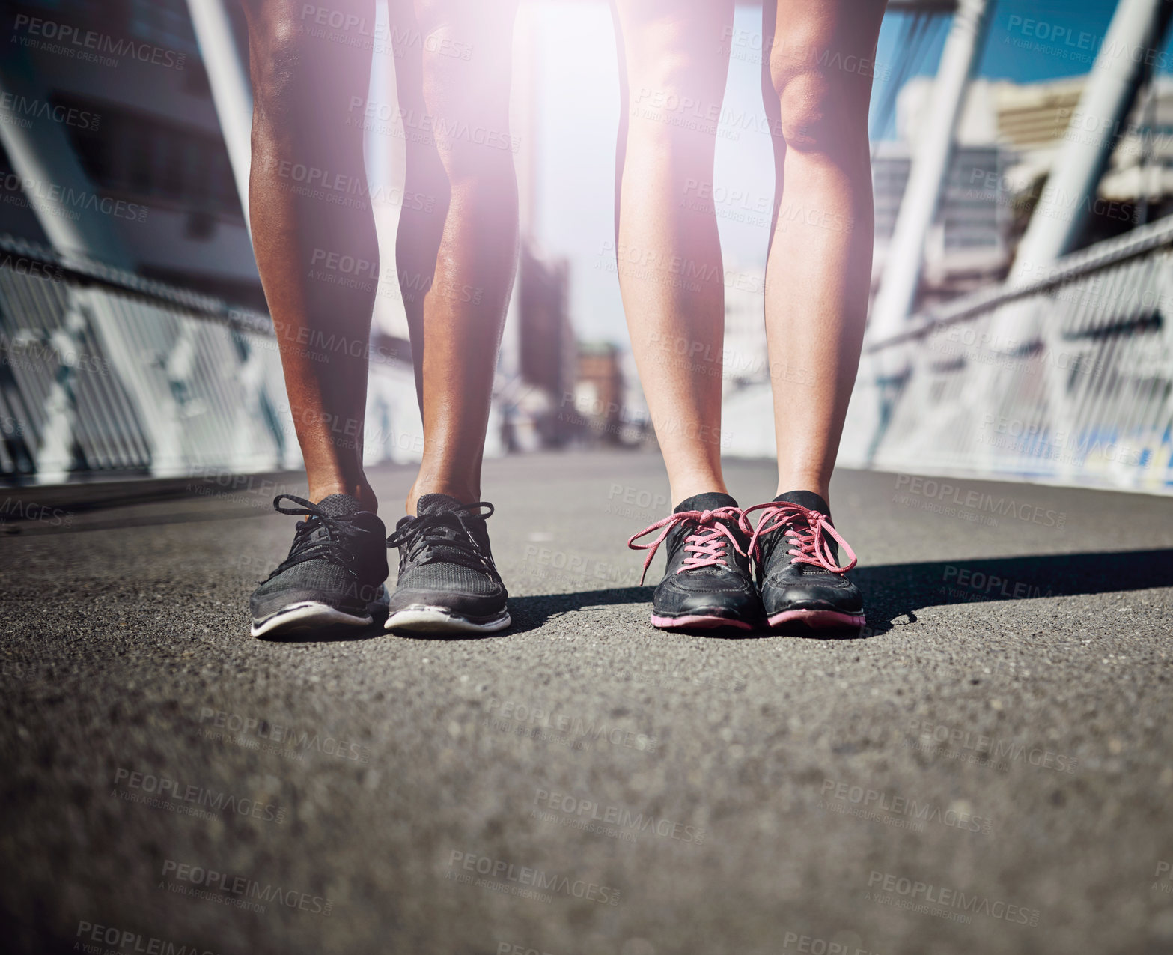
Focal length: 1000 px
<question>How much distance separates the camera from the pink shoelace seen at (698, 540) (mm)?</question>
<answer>808 millimetres</answer>
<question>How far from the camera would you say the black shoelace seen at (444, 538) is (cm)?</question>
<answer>81.5 centimetres</answer>
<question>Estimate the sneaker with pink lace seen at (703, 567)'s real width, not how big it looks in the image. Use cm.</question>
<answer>8.7 centimetres</answer>
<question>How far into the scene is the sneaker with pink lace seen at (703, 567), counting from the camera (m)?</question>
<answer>0.785 metres</answer>
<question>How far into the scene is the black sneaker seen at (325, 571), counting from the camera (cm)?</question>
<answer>78.2 centimetres</answer>
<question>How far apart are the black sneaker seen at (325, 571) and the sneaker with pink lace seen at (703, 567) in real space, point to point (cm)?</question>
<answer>29.5 centimetres</answer>
